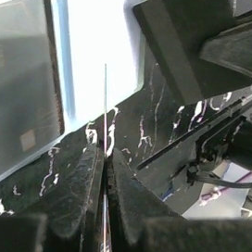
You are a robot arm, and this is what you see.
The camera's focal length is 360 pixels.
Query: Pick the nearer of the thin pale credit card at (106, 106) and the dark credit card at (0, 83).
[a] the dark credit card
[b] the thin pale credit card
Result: [a]
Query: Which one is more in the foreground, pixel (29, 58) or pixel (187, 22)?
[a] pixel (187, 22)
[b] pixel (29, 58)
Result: [b]
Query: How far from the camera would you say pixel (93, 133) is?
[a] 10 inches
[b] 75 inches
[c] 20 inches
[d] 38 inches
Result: [a]
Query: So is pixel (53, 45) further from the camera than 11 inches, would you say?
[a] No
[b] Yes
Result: [a]
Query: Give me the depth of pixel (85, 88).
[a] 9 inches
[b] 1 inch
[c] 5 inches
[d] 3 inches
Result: [a]
